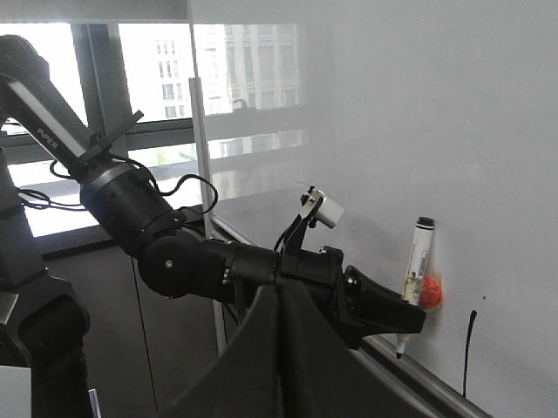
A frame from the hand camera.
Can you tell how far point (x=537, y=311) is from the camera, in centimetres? Estimated at 30.9 cm.
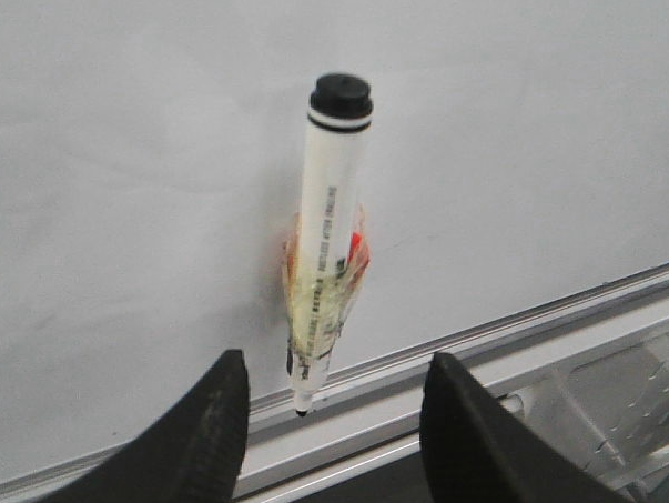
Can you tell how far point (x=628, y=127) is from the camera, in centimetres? Estimated at 20.6 cm.
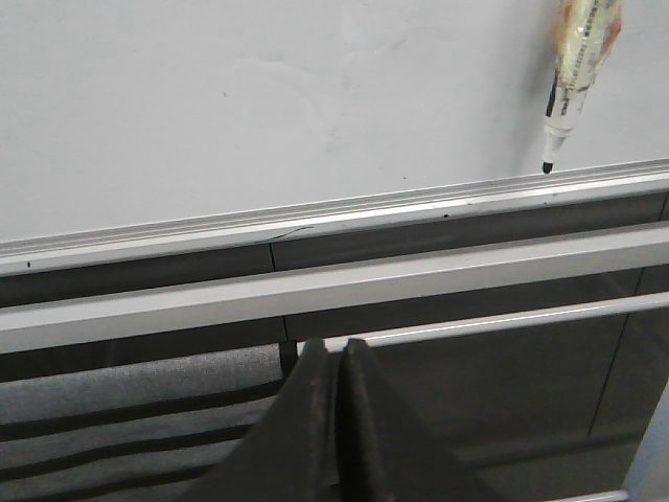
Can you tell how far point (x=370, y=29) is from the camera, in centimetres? Estimated at 22.8 cm.
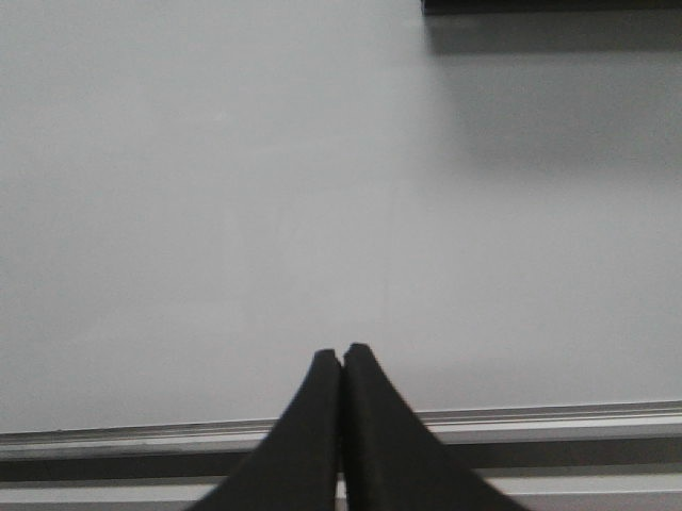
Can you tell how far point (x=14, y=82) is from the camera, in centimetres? Estimated at 26.7 cm.
